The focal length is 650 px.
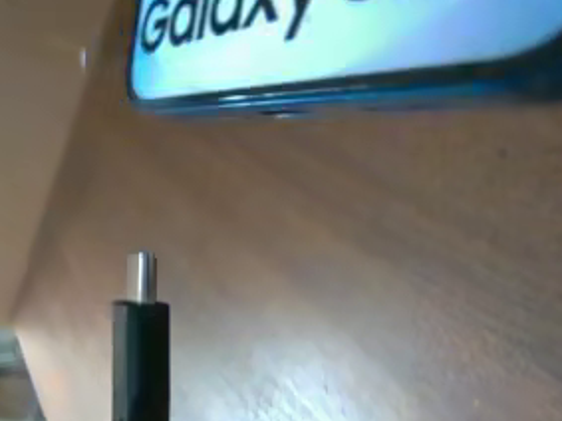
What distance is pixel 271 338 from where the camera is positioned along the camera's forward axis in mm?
428

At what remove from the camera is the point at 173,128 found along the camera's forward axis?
1.935 feet

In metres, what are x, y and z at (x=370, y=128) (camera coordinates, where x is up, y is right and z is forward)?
(0.048, 0.050, 0.400)

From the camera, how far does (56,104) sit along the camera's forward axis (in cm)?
78.7

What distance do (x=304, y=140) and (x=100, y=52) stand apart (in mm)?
438

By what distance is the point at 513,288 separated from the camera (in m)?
0.313

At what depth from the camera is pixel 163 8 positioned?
0.092 m

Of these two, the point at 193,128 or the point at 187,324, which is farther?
the point at 193,128

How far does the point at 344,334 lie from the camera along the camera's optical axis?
38.2 centimetres

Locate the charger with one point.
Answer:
(140, 354)

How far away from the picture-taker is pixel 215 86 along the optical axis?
8.0 cm

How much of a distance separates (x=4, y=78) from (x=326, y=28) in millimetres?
768

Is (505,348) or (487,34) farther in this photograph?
(505,348)

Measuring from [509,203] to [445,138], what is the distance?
53mm

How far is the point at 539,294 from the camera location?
11.94 inches

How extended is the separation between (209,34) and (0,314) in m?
0.878

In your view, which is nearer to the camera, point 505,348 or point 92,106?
point 505,348

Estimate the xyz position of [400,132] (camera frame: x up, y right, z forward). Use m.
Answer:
(0.044, 0.064, 0.382)
